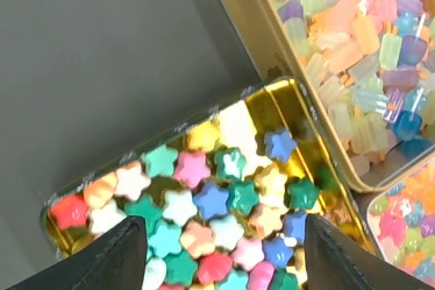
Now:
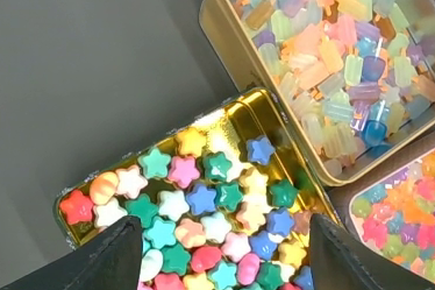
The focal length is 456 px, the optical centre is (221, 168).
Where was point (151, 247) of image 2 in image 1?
[153, 256]
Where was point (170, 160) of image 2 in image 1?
[177, 156]
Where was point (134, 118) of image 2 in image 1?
[136, 103]
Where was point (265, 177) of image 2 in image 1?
[285, 176]
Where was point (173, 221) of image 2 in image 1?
[179, 226]
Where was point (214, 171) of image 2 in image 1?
[227, 169]
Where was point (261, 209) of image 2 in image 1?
[278, 212]
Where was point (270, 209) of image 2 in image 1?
[287, 210]
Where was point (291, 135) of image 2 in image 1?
[317, 129]
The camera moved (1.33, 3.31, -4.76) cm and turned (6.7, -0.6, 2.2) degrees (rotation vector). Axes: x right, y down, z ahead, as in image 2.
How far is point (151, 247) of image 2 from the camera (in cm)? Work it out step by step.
Match in image 1: (153, 256)
Lens distortion: small
With the camera's turn undone = (153, 256) rotated by (-6.7, 0.6, -2.2) degrees = (160, 315)
Shift in y = 315 - 247 = 68 px
Pixels from centre = 315 - 168 = 147 px
Depth = (focal length * move down - pixels from centre * move ahead) / shift = (456 * 3.31 - 147 * (-4.76)) / 68 = (1509.36 - (-699.72)) / 68 = 2209.08 / 68 = 32.5 cm
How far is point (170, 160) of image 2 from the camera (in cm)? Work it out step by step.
Match in image 1: (177, 156)
Lens distortion: small
With the camera's turn undone = (177, 156) rotated by (-6.7, 0.6, -2.2) degrees = (182, 211)
Shift in y = 211 - 160 = 51 px
Pixels from centre = 211 - 168 = 43 px
Depth = (focal length * move down - pixels from centre * move ahead) / shift = (456 * 3.31 - 43 * (-4.76)) / 51 = (1509.36 - (-204.68)) / 51 = 1714.04 / 51 = 33.6 cm
